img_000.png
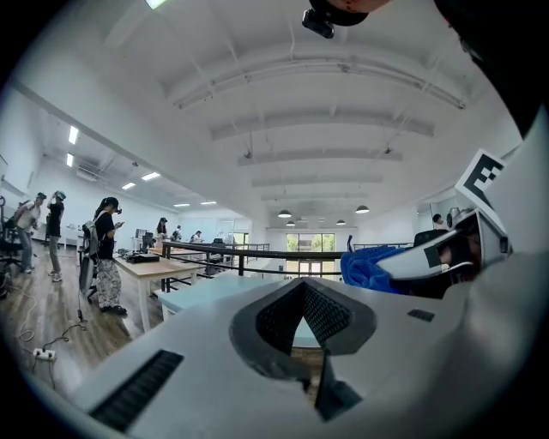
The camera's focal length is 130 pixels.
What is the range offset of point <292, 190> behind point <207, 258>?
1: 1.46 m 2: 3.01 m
2
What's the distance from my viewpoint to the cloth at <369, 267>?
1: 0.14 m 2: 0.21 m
1
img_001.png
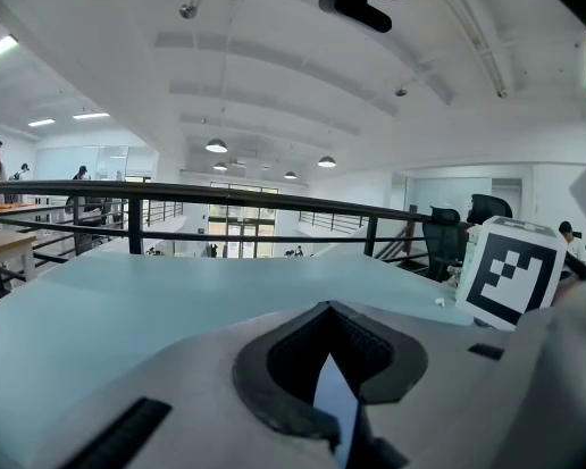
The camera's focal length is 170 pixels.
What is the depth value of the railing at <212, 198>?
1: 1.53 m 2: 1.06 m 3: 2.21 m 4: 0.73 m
4
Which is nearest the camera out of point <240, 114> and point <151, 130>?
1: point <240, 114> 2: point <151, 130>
2
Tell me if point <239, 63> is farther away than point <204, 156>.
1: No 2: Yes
1
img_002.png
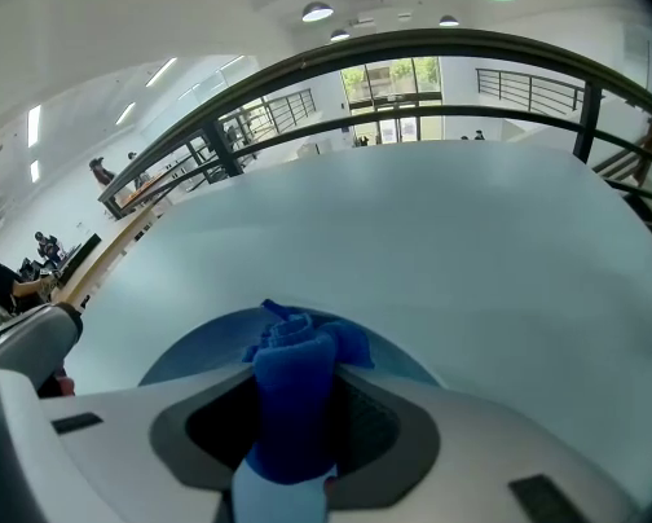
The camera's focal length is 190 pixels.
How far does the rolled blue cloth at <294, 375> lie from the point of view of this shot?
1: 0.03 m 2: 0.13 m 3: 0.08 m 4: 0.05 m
3
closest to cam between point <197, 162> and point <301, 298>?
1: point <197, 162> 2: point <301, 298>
2
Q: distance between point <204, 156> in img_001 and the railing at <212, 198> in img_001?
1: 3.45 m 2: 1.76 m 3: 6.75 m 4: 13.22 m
3
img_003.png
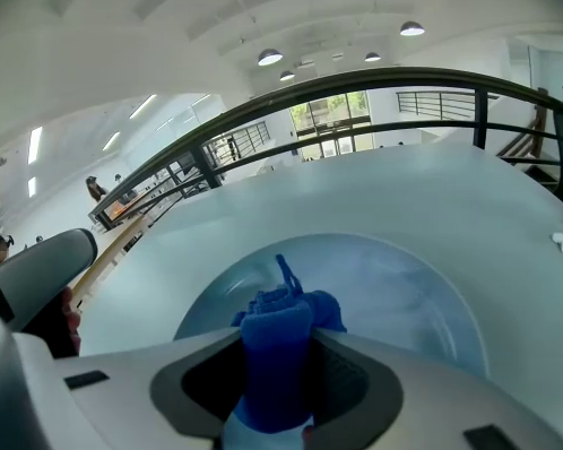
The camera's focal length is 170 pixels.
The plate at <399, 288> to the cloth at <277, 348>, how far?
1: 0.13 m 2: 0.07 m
1
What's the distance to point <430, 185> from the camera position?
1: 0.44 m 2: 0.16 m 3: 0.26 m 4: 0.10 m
3
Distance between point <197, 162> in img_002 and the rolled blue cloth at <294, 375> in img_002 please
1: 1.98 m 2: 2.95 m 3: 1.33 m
2
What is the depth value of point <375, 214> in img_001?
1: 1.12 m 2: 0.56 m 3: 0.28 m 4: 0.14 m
1
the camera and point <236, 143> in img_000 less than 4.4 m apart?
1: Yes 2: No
1
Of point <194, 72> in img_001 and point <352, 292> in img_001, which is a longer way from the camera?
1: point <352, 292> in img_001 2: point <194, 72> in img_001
2
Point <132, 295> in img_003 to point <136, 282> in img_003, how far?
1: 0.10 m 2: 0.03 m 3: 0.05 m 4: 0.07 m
3
